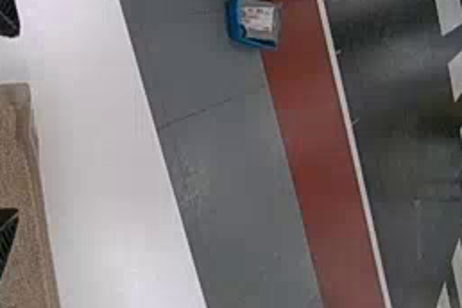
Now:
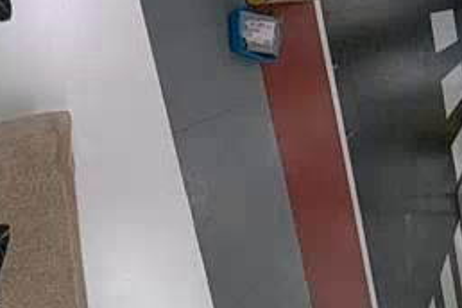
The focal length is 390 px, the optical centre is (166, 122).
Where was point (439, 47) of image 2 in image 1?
[445, 30]
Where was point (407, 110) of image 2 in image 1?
[413, 94]
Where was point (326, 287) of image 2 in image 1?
[335, 275]
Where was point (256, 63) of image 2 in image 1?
[256, 50]
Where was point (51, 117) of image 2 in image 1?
[7, 88]
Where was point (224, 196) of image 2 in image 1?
[227, 185]
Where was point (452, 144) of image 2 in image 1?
[460, 128]
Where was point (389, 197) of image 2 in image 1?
[397, 183]
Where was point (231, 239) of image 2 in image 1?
[236, 228]
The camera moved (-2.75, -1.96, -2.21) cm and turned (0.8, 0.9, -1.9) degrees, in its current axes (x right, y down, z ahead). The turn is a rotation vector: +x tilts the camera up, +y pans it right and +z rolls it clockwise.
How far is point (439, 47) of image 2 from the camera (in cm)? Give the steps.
Same point in image 1: (445, 30)
Lens distortion: small
Without the rotation = (445, 30) rotated by (-0.8, -0.9, 1.9) degrees = (438, 46)
Disparity in x = 438 − 439 = -1 px, too small to triangulate
Depth by eye ≈ 551.6 cm
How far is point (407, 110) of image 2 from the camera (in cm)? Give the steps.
Same point in image 1: (413, 94)
Lens distortion: small
Without the rotation = (413, 94) rotated by (-0.8, -0.9, 1.9) degrees = (405, 108)
Disparity in x = 405 − 407 = -2 px, too small to triangulate
Depth by eye ≈ 401.2 cm
